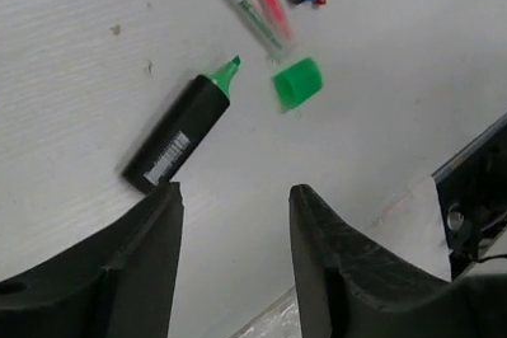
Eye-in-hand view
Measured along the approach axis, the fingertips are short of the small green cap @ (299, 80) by 15.9 centimeters.
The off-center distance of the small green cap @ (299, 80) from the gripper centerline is 3.7 centimeters to the right.
